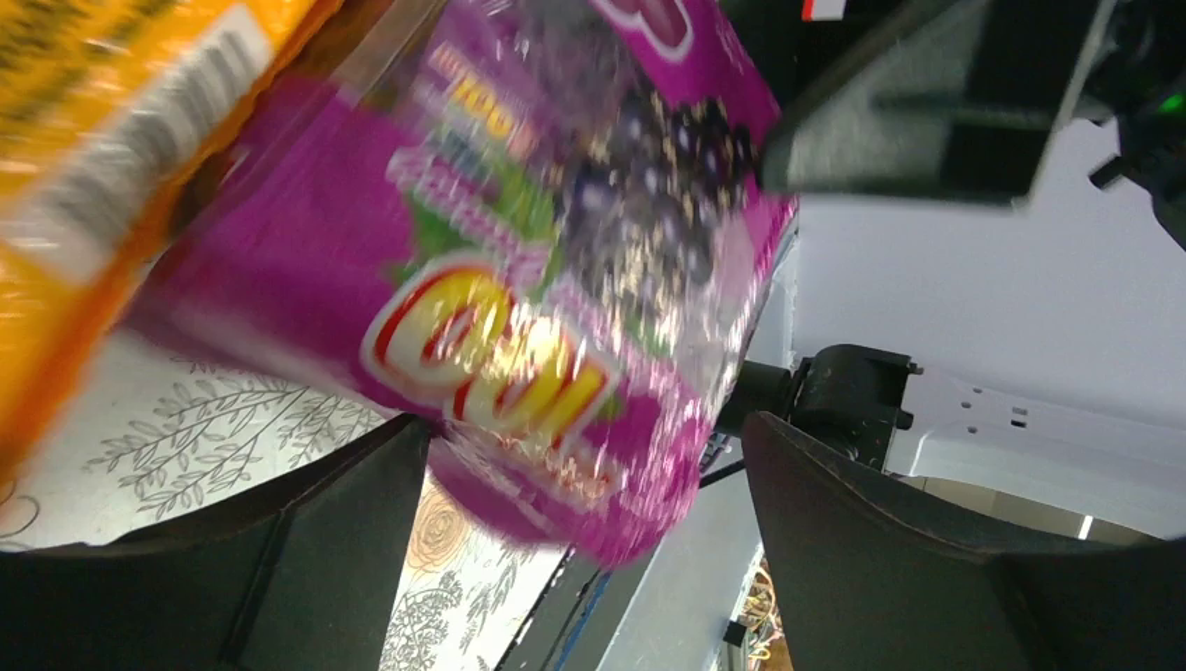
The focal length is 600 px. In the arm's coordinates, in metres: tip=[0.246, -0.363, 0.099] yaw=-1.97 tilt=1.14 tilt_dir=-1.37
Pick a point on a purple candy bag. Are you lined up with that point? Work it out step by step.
Purple candy bag: pixel (480, 245)
Going straight down, the gripper lands at: (587, 417)
Offset right in the image ≈ -0.031 m
Offset up in the image ≈ 0.047 m
Image right, in the arm's axes = (cos(yaw), sin(yaw)) = (cos(-1.97), sin(-1.97)) = (-0.389, -0.921)
Image up, in the arm's axes = (-sin(yaw), cos(yaw)) = (0.921, -0.389)
Move = offset right × image right + offset up × image up = -0.031 × (-0.389, -0.921) + 0.047 × (0.921, -0.389) = (0.055, 0.010) m
Target = tip + move = (0.246, -0.363) + (0.055, 0.010) = (0.301, -0.353) m
Distance to move = √(0.055² + 0.010²) = 0.056 m
Lined up (within 0.02 m)? 0.056 ≥ 0.02, so no
